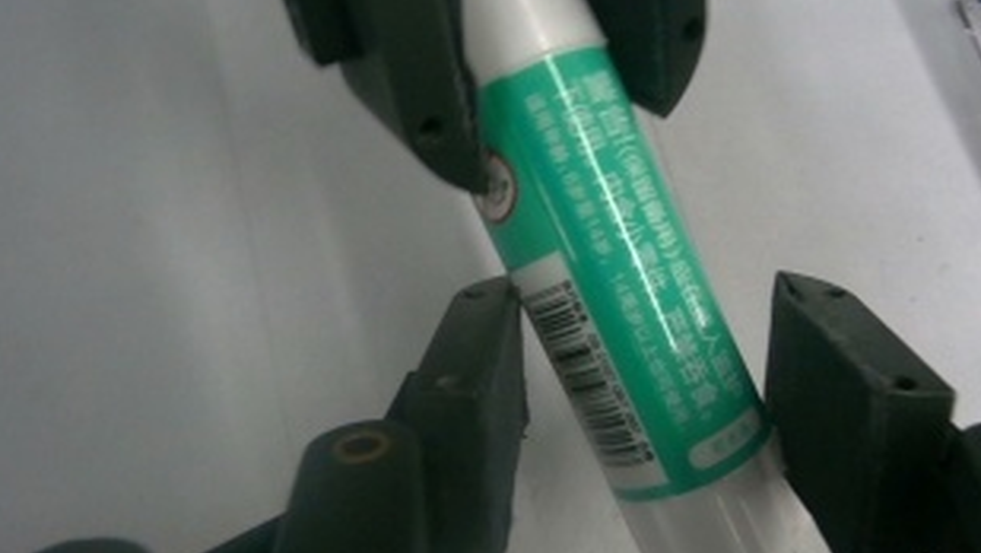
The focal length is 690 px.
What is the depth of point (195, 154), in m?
0.127
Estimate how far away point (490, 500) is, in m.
0.072
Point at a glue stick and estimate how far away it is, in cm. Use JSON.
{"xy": [576, 204], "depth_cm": 8.5}
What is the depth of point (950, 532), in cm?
6.6
